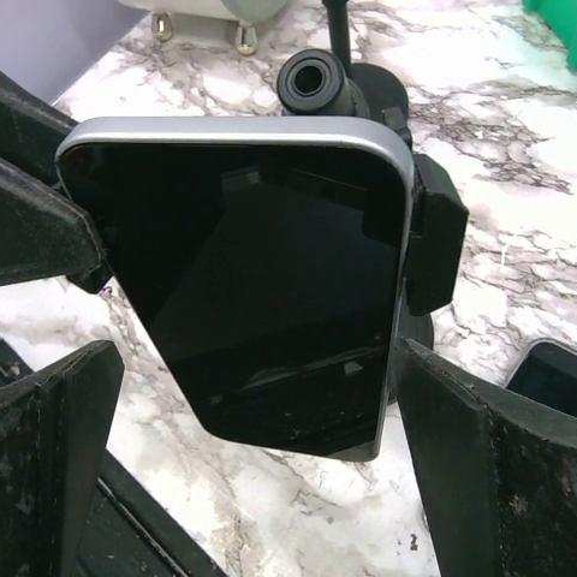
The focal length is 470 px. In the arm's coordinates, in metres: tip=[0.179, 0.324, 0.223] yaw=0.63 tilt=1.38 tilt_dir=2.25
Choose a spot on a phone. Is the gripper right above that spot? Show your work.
Phone: at (256, 233)
Spot straight below the gripper: (253, 353)
Offset right in the picture ≈ 0.018 m
Offset up in the picture ≈ 0.001 m
Picture right, in the arm's axes = (cos(yaw), sin(yaw)) = (cos(0.63), sin(0.63)) = (0.808, 0.589)
Picture up, in the arm's axes = (-sin(yaw), cos(yaw)) = (-0.589, 0.808)
Move = offset right × picture right + offset up × picture up = 0.018 × (0.808, 0.589) + 0.001 × (-0.589, 0.808) = (0.014, 0.011) m
Target = tip + move = (0.179, 0.324) + (0.014, 0.011) = (0.193, 0.335) m
Distance to move = √(0.014² + 0.011²) = 0.018 m
Lined up (within 0.02 m)? 0.018 < 0.02, so yes
